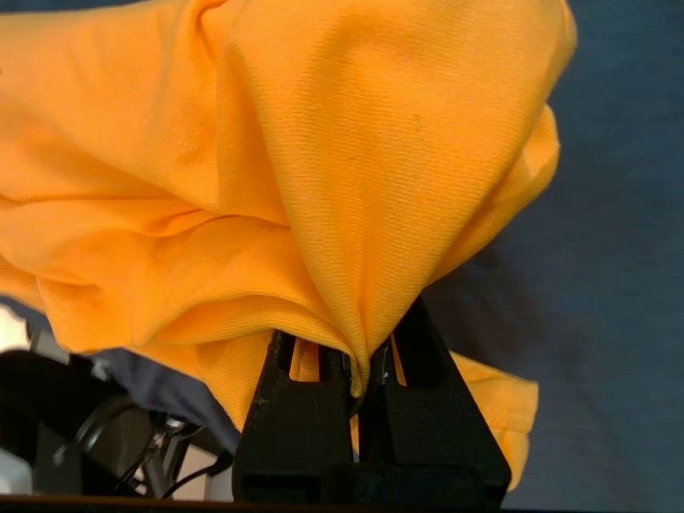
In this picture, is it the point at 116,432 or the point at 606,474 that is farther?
the point at 116,432

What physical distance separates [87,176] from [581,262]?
171 mm

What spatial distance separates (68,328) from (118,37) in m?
0.101

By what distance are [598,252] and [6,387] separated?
0.566 m

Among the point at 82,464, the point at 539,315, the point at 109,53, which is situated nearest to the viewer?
the point at 109,53

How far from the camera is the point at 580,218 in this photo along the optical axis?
0.160 meters

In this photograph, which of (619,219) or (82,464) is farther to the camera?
(82,464)

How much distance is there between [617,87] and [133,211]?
156 mm

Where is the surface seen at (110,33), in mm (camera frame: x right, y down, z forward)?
(-68, -66, 130)

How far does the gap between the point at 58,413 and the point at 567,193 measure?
0.509 m

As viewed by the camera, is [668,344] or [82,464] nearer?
[668,344]

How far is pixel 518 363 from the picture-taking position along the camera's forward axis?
0.180 m

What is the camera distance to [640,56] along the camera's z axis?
142 mm

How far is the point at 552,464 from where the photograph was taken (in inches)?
7.39

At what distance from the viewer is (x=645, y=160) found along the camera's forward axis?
150 mm

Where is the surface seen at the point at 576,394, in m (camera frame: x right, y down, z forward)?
(0.087, 0.051, 0.176)

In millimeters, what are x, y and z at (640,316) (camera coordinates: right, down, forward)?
(101, 20, 163)

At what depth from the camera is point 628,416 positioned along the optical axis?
0.567 feet

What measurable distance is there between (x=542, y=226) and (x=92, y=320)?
0.163 m

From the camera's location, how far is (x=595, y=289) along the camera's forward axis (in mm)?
165

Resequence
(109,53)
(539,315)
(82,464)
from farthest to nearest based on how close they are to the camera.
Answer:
(82,464)
(539,315)
(109,53)

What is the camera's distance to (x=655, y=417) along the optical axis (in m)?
0.170

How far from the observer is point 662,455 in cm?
17.3
